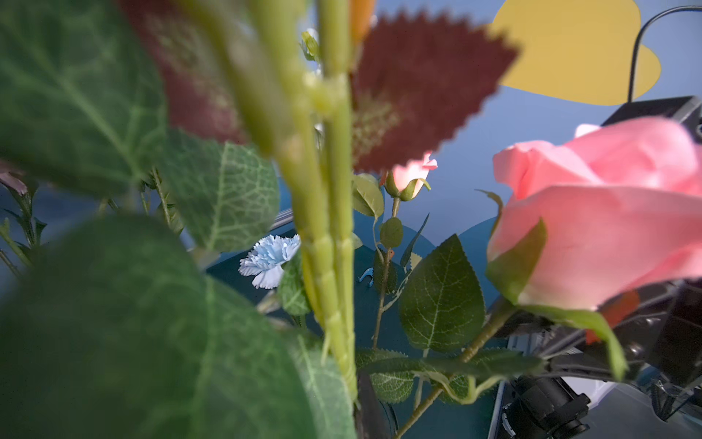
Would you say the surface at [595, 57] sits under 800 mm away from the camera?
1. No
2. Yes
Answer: 2
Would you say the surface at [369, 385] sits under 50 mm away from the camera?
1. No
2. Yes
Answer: 1
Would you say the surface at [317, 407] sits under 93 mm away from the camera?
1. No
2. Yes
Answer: 2
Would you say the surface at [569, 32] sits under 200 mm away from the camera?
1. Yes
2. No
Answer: 2
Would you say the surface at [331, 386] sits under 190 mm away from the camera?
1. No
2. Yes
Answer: 2
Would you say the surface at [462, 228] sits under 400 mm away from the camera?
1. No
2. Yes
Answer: 1
